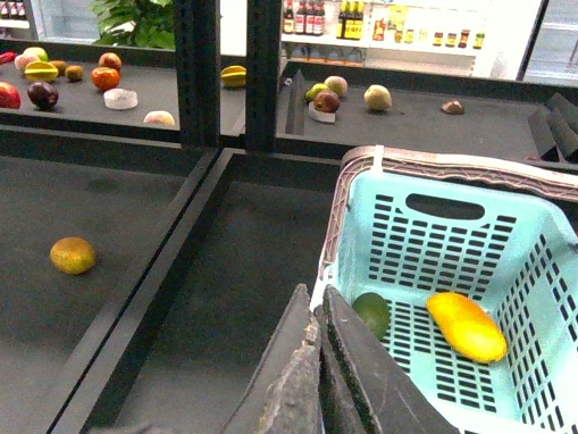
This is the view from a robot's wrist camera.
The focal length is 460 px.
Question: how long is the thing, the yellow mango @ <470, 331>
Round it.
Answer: 12 centimetres

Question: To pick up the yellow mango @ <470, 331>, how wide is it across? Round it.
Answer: 7 centimetres

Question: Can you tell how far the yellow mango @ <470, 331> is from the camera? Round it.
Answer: 59 centimetres

